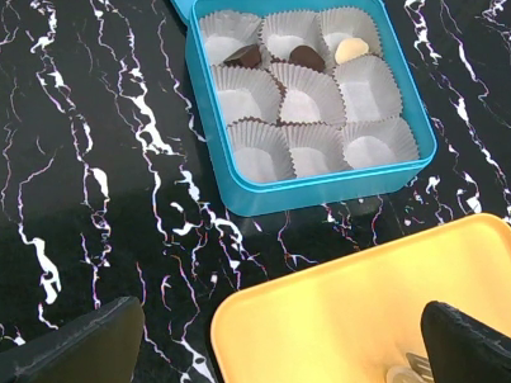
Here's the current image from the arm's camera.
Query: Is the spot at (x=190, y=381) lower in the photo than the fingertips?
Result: yes
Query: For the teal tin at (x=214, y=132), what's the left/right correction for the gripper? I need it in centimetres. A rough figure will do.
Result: left by 6 centimetres
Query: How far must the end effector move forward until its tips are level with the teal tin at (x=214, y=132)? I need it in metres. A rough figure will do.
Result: about 0.25 metres
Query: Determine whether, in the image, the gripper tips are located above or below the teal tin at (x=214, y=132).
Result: below
